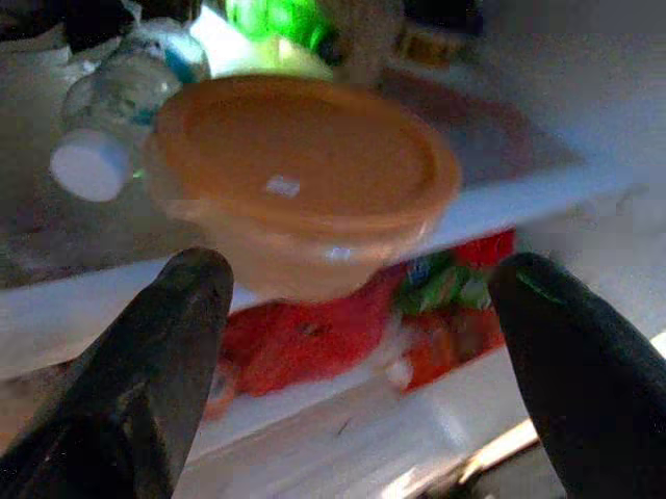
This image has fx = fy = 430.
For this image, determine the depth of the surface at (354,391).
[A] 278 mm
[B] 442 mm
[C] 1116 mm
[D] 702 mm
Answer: B
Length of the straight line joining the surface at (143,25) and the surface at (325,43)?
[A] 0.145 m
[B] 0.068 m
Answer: A
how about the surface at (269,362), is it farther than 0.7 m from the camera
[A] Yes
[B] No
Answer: B
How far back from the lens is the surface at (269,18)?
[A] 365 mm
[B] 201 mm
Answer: A
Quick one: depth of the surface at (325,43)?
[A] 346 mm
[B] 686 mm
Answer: A
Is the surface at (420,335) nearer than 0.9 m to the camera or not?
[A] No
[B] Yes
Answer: B
